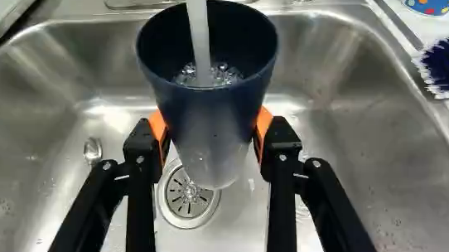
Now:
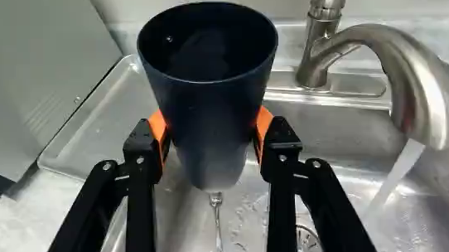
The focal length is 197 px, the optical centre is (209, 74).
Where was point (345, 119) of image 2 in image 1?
hidden
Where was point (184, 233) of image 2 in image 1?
[45, 202]
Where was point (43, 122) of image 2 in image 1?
out of view
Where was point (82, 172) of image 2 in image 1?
out of view
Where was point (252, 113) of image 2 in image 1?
on the gripper
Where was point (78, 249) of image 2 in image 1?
on the gripper
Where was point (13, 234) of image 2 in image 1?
out of view
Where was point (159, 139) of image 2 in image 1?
on the gripper
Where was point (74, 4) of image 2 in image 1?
out of view
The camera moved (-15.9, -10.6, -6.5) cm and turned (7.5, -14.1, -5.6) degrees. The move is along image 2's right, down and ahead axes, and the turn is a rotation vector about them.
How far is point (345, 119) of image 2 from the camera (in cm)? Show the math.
In image 1: hidden, so can't triangulate
Estimated depth ~ 38.6 cm
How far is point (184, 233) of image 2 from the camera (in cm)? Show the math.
In image 1: (45, 202)
Lens distortion: small
Corrected for the turn = (45, 202) rotated by (-7.5, 14.1, 5.6) degrees = (94, 203)
Shift in x = 94 - 184 = -90 px
Pixels from centre = 94 - 209 = -115 px
Depth = (focal length * move right - pixels from centre * move ahead) / shift = (197 * (-15.9) - (-115) * (-6.5)) / (-90) = (-3132.3 - 747.5) / (-90) = -3879.8 / (-90) = 43.1 cm
